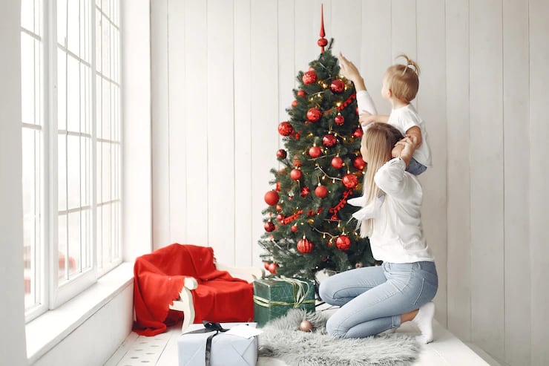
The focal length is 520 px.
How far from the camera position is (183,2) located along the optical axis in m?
3.61

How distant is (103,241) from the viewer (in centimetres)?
321

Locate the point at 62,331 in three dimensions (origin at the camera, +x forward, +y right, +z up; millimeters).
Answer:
(1951, -793, -556)

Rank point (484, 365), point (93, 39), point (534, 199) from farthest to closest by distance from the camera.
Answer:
1. point (534, 199)
2. point (93, 39)
3. point (484, 365)

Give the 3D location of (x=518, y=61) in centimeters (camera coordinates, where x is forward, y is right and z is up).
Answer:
(356, 167, 83)

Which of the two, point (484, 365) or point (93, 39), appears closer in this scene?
point (484, 365)

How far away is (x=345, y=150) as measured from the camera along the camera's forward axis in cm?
288

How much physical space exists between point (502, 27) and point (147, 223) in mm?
2771

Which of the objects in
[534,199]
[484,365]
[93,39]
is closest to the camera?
[484,365]

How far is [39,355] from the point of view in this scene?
1739 mm

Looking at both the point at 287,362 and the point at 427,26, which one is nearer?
the point at 287,362

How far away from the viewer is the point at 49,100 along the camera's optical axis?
218cm

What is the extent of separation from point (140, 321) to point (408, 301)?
4.98 feet

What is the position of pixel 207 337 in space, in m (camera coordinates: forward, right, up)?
(2.24, -0.29, -0.66)

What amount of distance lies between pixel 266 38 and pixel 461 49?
4.40 feet

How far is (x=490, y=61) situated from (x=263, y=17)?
5.20ft

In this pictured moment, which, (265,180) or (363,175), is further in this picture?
(265,180)

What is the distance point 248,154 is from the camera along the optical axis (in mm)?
3633

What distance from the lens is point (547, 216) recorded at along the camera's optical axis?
11.6ft

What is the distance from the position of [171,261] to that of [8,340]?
1.78 metres

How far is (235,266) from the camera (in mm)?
3371

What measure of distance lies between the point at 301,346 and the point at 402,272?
61 centimetres

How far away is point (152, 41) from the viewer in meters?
3.61
